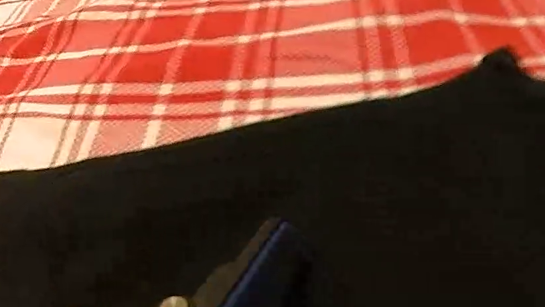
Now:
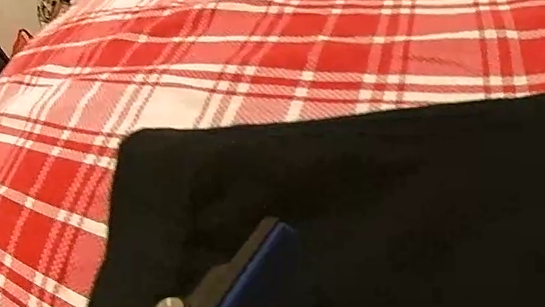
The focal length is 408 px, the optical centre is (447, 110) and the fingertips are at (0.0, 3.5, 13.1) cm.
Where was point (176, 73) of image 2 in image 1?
[34, 99]
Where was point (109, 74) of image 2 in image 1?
out of view
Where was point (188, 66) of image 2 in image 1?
[46, 89]
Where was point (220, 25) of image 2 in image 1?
[80, 38]
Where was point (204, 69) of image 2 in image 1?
[62, 92]
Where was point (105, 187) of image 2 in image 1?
out of view
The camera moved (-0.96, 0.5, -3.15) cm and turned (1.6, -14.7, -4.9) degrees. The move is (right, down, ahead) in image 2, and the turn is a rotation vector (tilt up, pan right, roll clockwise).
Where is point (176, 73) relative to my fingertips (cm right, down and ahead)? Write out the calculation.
Match in image 1: (34, 99)
Lens distortion: too large to triangulate
Depth by eye ≈ 22.8 cm
Right of the camera ≈ -18.1 cm
Down from the camera ≈ -2.5 cm
From the fingertips = (right, down, depth) - fingertips = (-18.1, -2.5, 22.8) - (0.0, 3.5, 13.1) = (-18.1, -6.0, 9.7) cm
Would the fingertips close on that exact spot? no
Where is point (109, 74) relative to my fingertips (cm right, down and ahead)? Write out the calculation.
Match in image 1: out of view, so can't triangulate
Depth by eye ≈ 22.1 cm
Right of the camera ≈ -24.6 cm
Down from the camera ≈ -2.6 cm
From the fingertips = (right, down, depth) - fingertips = (-24.6, -2.6, 22.1) - (0.0, 3.5, 13.1) = (-24.6, -6.1, 9.0) cm
Would the fingertips close on that exact spot? no
